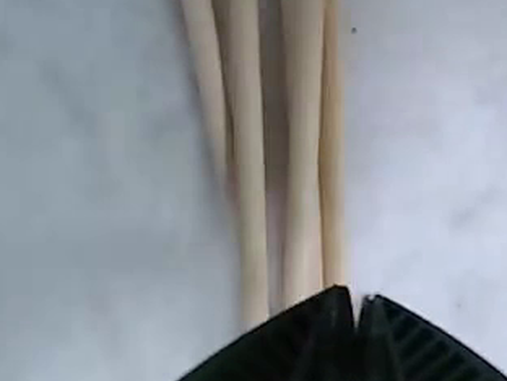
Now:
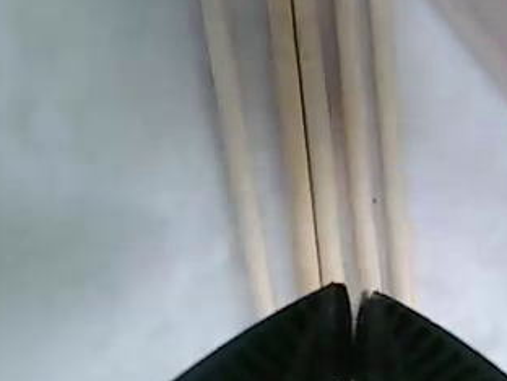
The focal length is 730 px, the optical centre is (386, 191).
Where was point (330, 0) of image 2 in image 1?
out of view
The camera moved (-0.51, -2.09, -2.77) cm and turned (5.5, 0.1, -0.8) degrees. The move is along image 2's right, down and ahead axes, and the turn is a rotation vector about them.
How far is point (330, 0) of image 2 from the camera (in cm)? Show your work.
Same point in image 1: out of view, so can't triangulate
Depth ≈ 17.5 cm
